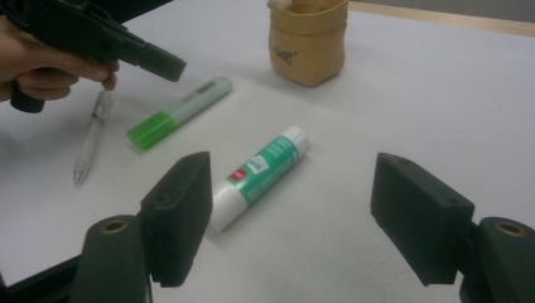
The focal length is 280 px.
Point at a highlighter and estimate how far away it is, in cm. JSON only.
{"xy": [149, 131], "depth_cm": 25.5}
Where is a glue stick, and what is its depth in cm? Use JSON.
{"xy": [236, 192], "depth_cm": 18.2}
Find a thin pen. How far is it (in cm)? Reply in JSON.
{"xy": [102, 105], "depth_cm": 30.6}
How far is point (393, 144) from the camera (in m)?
0.227
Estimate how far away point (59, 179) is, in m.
0.242
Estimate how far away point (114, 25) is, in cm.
25.0
